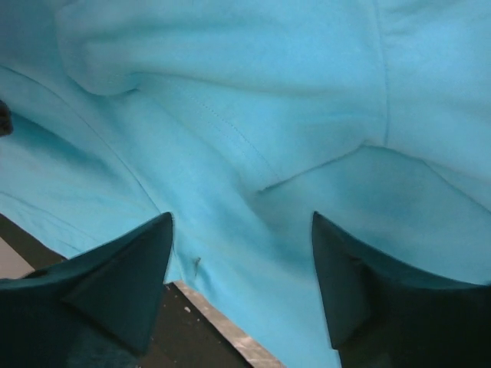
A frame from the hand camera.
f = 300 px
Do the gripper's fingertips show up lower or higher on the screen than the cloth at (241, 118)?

lower

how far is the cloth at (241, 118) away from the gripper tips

about 62 mm

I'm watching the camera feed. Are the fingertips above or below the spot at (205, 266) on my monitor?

above

